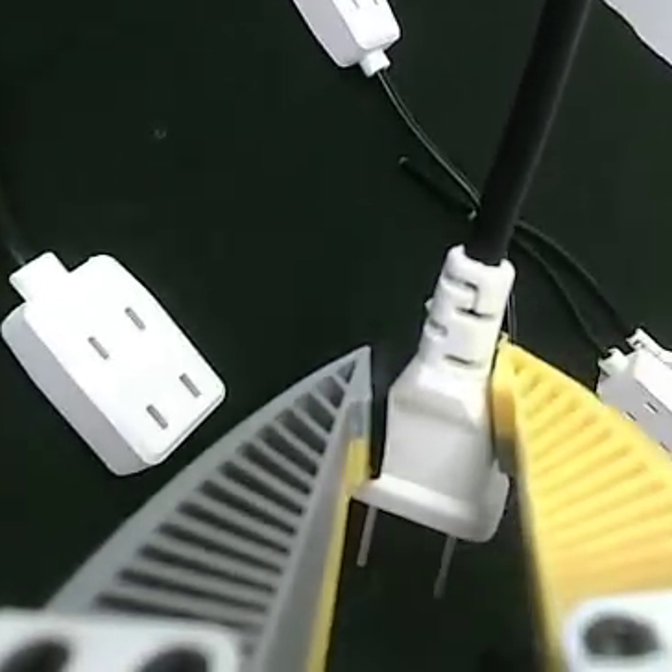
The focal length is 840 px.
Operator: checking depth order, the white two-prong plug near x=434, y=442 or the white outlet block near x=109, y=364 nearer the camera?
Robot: white two-prong plug
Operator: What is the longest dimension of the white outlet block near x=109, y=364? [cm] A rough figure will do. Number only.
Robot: 6
